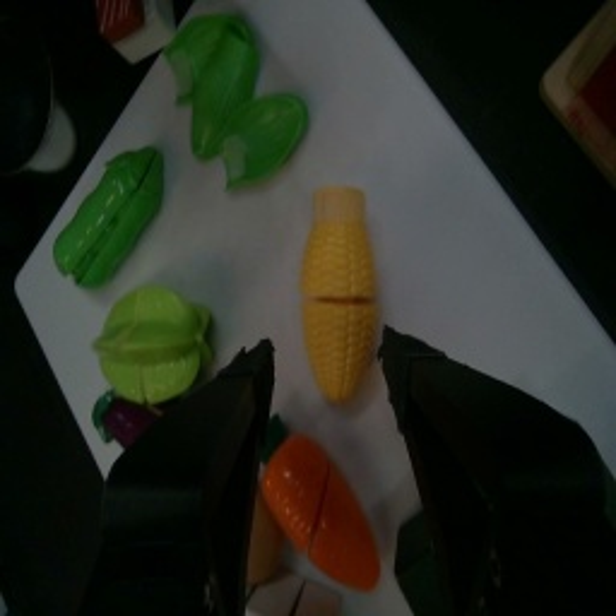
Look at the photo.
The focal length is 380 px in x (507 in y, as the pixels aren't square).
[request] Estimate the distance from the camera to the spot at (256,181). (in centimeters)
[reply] 23 centimetres
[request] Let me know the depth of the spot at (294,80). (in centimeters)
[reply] 22 centimetres
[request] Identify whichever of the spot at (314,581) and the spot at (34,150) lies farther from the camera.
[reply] the spot at (34,150)
